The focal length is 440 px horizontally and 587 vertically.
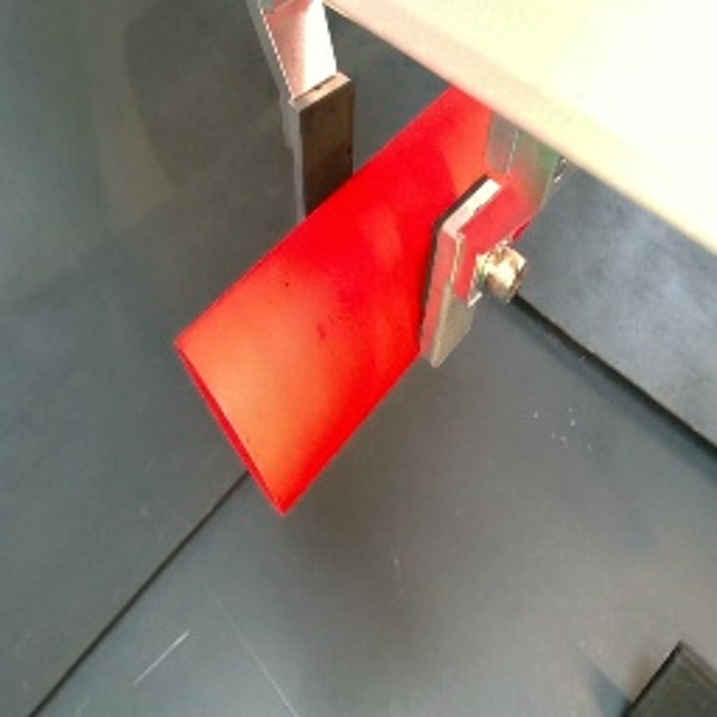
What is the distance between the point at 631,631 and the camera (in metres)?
0.231

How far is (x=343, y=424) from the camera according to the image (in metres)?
0.136

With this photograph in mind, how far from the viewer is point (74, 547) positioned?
206mm

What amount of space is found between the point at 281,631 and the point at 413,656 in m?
0.068

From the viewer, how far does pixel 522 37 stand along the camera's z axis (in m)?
0.066

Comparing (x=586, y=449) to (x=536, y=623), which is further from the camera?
(x=586, y=449)

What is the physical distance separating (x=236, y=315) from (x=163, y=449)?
131 mm

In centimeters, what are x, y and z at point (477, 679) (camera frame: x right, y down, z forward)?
(6.4, 12.0, 21.9)

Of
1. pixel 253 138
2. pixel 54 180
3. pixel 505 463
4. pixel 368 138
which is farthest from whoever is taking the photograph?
pixel 368 138

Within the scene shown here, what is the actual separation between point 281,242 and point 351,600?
15.7 centimetres

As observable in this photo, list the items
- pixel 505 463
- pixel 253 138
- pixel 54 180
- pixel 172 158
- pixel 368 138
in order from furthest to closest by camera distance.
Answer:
pixel 368 138 > pixel 505 463 > pixel 253 138 > pixel 172 158 > pixel 54 180

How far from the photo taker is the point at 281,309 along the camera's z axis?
12.6 centimetres

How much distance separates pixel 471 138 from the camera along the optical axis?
15.7 cm

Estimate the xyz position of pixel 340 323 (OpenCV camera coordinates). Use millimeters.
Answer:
(-3, -8, 129)

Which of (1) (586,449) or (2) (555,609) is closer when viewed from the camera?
(2) (555,609)

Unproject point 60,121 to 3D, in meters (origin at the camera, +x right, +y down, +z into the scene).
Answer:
(-0.132, -0.082, 0.198)

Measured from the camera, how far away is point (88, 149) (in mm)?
205

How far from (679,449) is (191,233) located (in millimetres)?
316

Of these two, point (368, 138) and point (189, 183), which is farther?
point (368, 138)

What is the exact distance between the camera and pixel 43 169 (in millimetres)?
195

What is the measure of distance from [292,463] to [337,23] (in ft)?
0.789

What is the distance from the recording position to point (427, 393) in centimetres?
29.4

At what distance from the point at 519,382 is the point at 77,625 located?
27.7 centimetres
